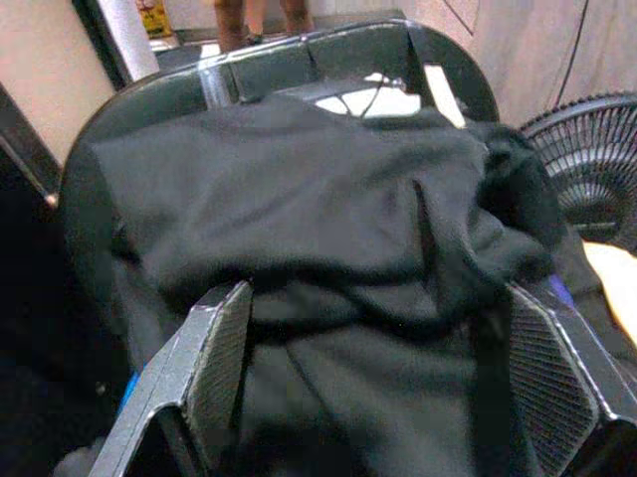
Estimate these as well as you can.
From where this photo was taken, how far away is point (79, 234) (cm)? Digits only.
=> 33.9
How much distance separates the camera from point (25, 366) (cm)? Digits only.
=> 30.8
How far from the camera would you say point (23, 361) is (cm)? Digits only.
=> 30.7
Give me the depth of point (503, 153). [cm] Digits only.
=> 14.2
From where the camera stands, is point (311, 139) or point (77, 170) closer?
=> point (311, 139)
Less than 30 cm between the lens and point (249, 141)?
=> Yes
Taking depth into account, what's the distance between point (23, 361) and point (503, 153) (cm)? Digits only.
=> 35.7
